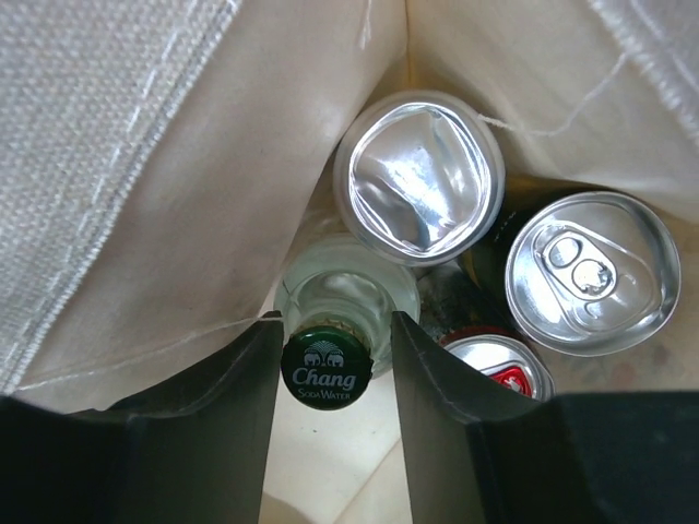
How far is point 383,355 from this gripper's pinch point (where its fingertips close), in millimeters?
23

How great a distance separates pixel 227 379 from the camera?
0.088 metres

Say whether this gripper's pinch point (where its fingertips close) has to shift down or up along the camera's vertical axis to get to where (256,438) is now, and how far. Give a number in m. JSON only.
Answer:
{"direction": "down", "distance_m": 0.024}

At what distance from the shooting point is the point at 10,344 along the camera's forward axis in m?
0.064

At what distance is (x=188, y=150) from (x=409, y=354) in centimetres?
6.9

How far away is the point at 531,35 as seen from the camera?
7.1cm

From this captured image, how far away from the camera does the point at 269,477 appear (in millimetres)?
324

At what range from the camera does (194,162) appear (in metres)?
0.066

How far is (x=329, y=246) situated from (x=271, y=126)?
96 millimetres

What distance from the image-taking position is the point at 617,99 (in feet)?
0.201

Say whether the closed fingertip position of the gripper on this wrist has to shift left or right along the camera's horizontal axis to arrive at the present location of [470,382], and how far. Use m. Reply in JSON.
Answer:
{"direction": "right", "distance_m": 0.029}

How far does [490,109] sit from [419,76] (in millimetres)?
29

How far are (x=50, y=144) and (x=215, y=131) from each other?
2.2 centimetres

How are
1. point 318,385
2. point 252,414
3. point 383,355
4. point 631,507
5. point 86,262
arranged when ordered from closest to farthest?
point 631,507 → point 86,262 → point 252,414 → point 318,385 → point 383,355

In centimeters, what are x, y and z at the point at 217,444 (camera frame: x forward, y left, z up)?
(7.7, 2.4, -3.3)

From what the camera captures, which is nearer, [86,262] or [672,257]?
[86,262]

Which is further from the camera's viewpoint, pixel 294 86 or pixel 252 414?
pixel 252 414

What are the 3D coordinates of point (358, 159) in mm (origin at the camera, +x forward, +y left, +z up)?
(135, -2, 33)

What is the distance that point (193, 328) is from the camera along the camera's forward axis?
104 mm

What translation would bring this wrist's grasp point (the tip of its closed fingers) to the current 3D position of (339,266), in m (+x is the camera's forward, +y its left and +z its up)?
(0.014, -0.001, 0.019)

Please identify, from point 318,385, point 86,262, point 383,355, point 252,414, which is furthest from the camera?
point 383,355

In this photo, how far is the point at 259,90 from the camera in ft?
0.220

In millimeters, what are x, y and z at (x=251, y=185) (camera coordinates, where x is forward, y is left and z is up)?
(84, 20, 16)

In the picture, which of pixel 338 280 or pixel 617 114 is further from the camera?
pixel 338 280

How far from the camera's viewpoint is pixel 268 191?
0.092 metres

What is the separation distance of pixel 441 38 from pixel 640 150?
0.064 metres
